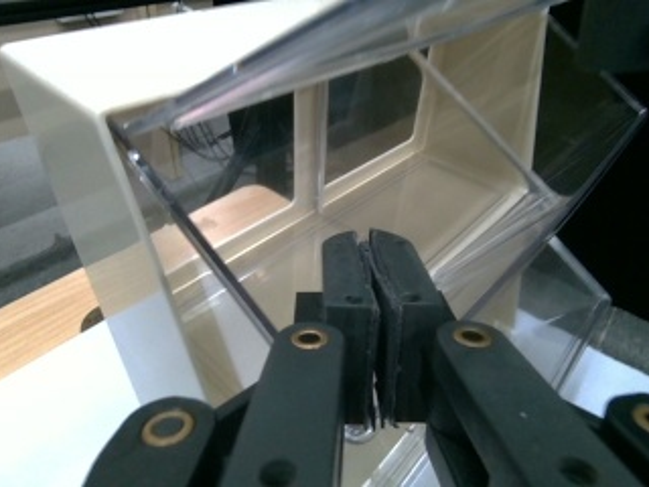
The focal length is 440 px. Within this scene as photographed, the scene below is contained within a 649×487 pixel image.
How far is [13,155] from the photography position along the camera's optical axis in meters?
1.673

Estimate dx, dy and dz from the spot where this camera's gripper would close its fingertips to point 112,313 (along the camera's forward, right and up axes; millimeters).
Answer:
(67, -95, -21)

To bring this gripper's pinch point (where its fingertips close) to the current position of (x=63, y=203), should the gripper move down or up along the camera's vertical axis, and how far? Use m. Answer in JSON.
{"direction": "up", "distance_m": 0.022}

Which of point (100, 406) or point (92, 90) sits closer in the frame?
point (92, 90)

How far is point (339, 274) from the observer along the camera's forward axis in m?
0.090

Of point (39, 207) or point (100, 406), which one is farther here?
point (39, 207)

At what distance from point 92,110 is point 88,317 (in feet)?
1.126

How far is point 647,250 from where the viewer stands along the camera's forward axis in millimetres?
863

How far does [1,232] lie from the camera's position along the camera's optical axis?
4.358 ft

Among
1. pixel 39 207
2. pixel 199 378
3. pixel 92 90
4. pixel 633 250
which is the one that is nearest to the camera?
pixel 92 90

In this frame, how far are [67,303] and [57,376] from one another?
0.315 ft

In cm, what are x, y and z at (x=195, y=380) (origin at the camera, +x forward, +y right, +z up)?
(14.2, -4.2, -4.4)

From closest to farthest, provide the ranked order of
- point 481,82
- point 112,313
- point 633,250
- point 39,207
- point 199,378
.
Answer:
point 199,378 < point 112,313 < point 481,82 < point 633,250 < point 39,207

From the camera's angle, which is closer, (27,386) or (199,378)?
(199,378)

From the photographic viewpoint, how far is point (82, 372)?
32.7cm

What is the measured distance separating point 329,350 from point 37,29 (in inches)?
51.97

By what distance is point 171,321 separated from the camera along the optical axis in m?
0.131

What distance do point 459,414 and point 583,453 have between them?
1.7 cm

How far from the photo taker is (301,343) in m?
0.071

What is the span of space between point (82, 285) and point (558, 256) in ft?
1.352

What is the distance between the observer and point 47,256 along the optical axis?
1253 mm

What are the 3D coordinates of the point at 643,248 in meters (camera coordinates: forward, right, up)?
(0.867, 0.625, -0.010)

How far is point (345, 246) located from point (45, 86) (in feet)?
0.292

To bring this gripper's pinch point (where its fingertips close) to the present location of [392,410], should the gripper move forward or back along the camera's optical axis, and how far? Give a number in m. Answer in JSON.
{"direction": "back", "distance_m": 0.031}

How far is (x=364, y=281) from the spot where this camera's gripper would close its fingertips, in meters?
0.025

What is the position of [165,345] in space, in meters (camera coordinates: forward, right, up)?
(0.149, -0.054, -0.035)

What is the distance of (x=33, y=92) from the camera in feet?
0.397
